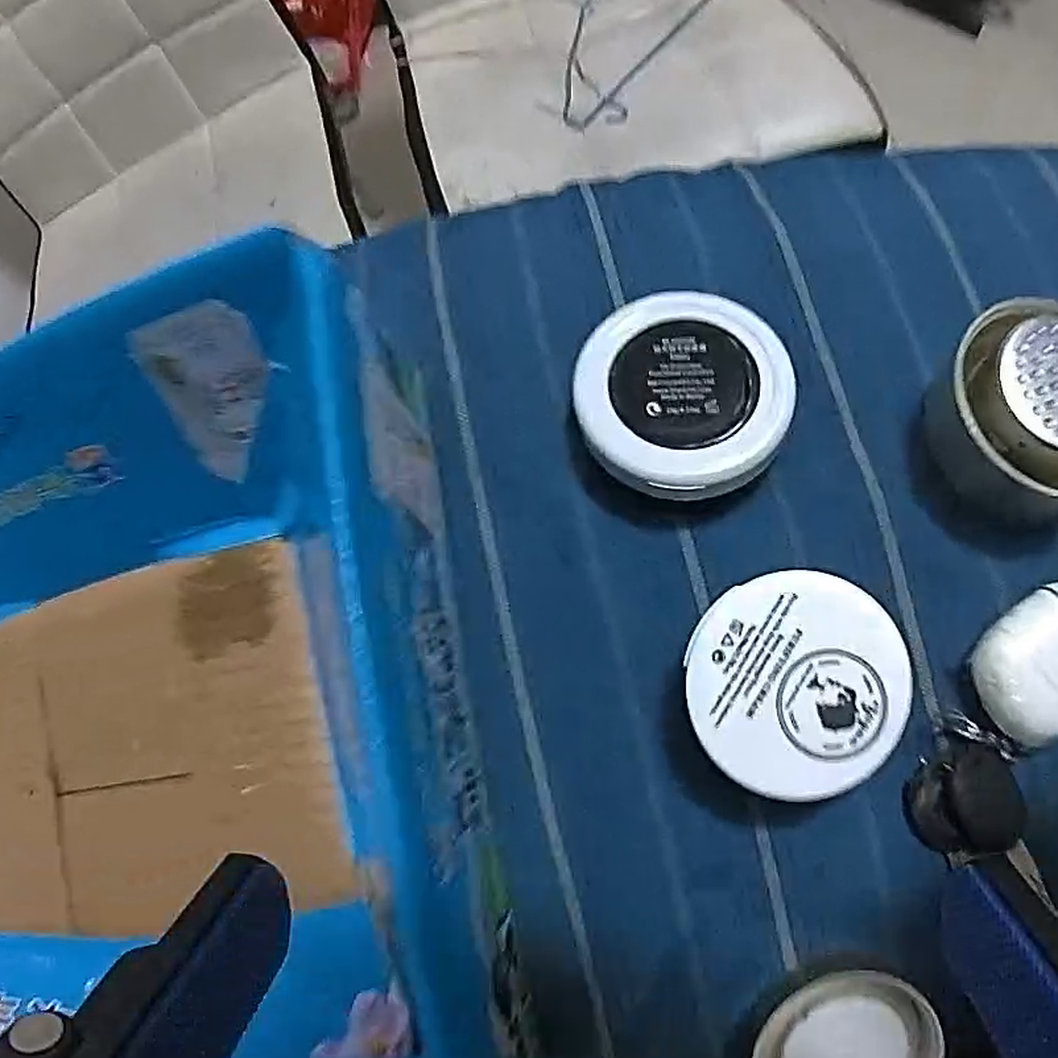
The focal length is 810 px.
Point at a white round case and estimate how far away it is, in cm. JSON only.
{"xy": [798, 682], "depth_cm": 22.2}
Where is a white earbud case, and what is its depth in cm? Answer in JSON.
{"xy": [1048, 661], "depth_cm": 22.8}
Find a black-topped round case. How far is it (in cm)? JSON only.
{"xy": [684, 410], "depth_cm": 24.7}
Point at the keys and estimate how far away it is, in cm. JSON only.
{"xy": [970, 800], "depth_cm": 23.8}
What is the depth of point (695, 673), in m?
0.225
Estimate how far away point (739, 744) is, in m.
0.221
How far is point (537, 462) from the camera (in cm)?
27.4
